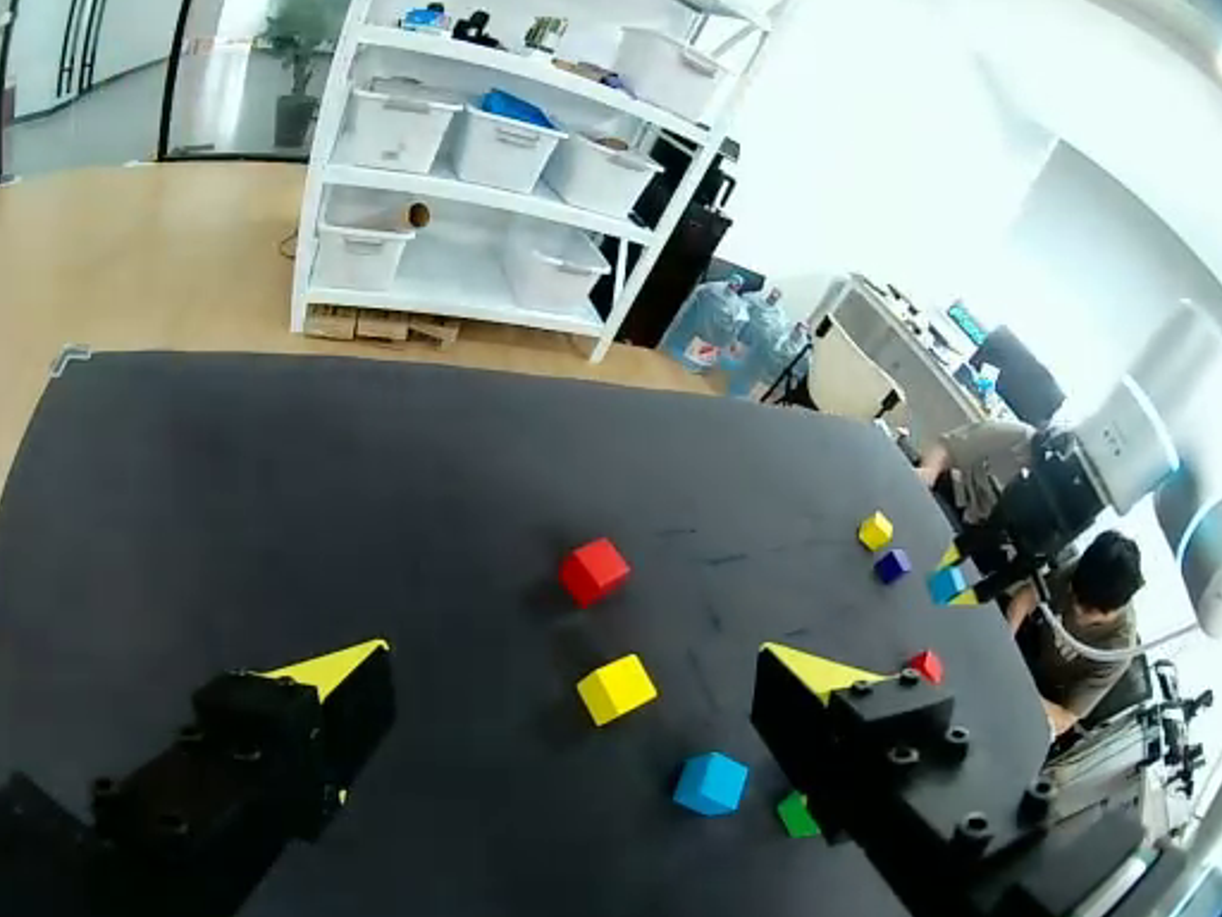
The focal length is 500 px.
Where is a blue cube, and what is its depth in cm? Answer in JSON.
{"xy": [710, 784], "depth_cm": 24.2}
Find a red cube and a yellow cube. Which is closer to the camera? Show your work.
Red cube: pixel (593, 569), depth ≈ 31.8 cm
Yellow cube: pixel (614, 688), depth ≈ 26.6 cm
Depths: 26.6 < 31.8
Closer: yellow cube
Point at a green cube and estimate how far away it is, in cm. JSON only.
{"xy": [795, 815], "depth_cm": 25.5}
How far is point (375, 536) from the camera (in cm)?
30.3
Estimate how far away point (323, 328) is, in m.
1.448
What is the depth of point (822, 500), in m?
0.549
